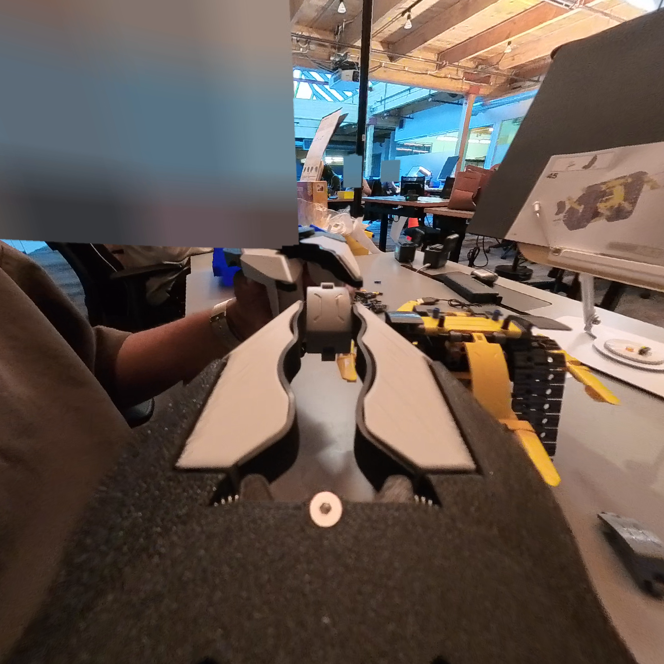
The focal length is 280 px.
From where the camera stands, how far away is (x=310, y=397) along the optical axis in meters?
0.33

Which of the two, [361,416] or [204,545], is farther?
[361,416]

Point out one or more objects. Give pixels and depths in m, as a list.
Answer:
- grey table [592,467]: 0.247 m
- white dish [632,350]: 0.392 m
- stand [587,304]: 0.437 m

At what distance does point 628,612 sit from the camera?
6.46 inches

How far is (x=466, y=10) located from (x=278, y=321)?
6.90 meters

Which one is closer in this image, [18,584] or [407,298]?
[18,584]

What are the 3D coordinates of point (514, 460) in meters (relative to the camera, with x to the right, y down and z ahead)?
(0.042, 0.030, 0.065)

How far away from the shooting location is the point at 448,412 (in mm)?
76

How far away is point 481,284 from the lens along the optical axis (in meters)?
0.62

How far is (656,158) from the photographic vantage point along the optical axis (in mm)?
312

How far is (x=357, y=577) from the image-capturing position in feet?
0.14

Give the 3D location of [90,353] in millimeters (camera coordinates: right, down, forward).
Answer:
(-283, 26, 326)

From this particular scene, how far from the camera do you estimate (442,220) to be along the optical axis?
251.2 centimetres

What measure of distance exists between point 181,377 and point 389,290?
0.46 m

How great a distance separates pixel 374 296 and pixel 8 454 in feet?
1.77

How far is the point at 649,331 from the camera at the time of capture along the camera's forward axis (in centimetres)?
47.0

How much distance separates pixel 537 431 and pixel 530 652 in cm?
23.3

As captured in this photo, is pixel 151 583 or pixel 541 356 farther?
pixel 541 356
